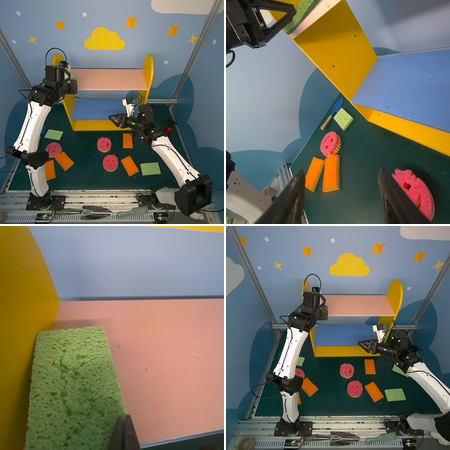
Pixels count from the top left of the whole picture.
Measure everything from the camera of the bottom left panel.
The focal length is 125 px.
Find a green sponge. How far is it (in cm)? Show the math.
Pixel: (72, 381)
Endpoints: (30, 388), (120, 388)
Span in pixels = 120 - 30 = 90 px
Physical span ≈ 6.9 cm
Distance = focal length · physical span / span in pixels = 125 · 6.9 / 90 = 9.6 cm
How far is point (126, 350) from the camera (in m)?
0.16
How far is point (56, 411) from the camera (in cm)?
8.9
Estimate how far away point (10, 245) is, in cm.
9.8
